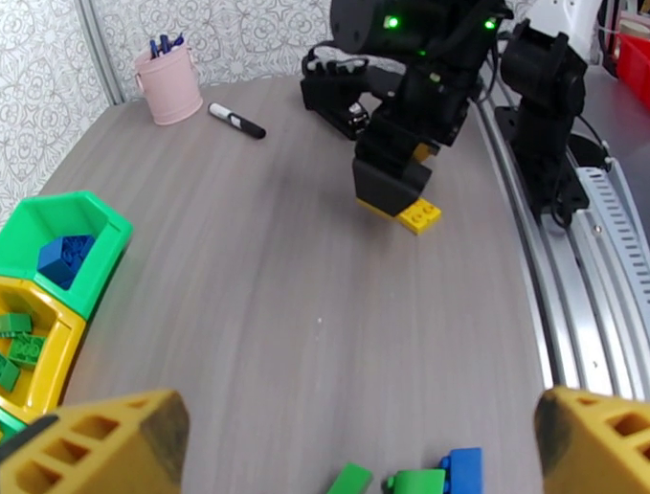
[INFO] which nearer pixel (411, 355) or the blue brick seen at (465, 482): the blue brick seen at (465, 482)
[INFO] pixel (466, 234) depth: 13.8 in
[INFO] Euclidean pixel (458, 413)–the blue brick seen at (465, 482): 2.5 in
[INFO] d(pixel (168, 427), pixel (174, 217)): 14.8 in
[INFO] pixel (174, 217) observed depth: 17.0 in
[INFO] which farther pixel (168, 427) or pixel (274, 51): pixel (274, 51)
